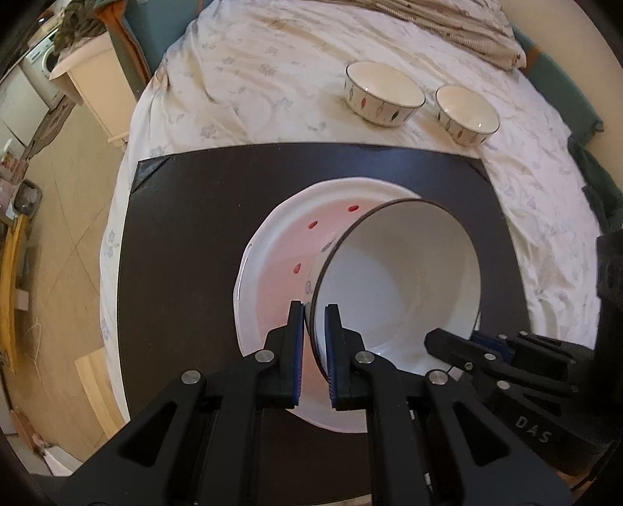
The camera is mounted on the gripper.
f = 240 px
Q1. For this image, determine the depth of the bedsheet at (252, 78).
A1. Roughly 0.29 m.

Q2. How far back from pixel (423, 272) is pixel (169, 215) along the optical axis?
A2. Roughly 0.06 m.

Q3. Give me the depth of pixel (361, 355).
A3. Roughly 0.08 m.

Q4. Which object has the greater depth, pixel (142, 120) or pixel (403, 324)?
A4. Pixel (142, 120).

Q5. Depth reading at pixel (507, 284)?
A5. Roughly 0.23 m.

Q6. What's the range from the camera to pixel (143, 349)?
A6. Roughly 0.17 m.

